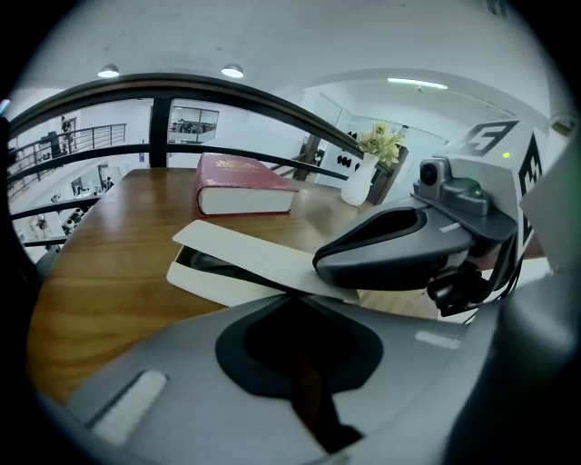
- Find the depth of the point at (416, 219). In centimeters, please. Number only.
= 7.9
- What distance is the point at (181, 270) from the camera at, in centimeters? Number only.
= 10.0
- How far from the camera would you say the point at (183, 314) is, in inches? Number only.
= 3.2
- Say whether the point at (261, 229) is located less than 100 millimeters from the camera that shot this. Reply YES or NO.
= NO.
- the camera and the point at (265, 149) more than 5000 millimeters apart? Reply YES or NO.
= NO.
